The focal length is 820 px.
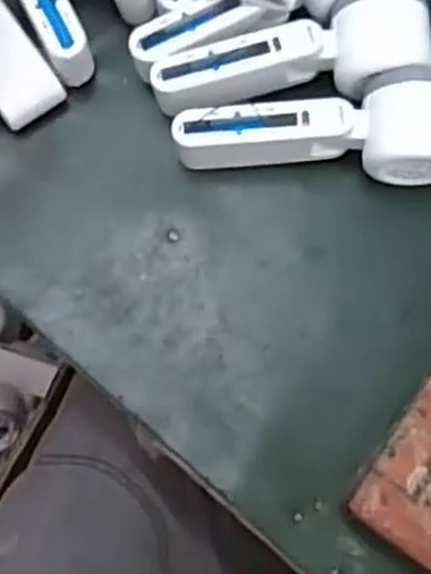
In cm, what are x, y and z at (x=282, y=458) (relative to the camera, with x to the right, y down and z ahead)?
(3.7, 9.5, 46.0)

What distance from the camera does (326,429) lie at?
0.47 metres

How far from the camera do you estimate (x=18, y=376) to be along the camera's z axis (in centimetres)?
95.0

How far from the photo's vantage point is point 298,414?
46.6 centimetres

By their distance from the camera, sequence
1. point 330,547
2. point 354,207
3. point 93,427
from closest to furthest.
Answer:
point 330,547 < point 354,207 < point 93,427

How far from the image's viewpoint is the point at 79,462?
0.57 meters

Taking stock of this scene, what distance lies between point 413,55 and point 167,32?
0.15 m

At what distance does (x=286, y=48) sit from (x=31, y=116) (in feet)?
0.53

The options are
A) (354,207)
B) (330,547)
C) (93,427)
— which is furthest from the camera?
(93,427)

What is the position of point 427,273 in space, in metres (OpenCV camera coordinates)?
(0.127, -0.008, 0.489)

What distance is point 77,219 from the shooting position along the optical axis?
1.611 ft

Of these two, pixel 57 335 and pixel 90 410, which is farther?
pixel 90 410

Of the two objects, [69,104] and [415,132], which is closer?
[415,132]

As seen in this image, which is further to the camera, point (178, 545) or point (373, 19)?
point (178, 545)

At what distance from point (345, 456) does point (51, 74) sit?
0.936 feet

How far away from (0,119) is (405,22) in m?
0.25

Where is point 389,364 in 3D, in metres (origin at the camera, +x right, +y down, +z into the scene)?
(0.101, 0.045, 0.475)

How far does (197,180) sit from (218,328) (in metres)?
0.09

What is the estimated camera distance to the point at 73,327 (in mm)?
480

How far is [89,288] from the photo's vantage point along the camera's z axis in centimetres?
48.4

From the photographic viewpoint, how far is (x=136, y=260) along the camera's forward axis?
1.594 ft

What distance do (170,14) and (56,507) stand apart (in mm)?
337

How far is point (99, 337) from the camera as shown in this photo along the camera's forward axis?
1.568 feet
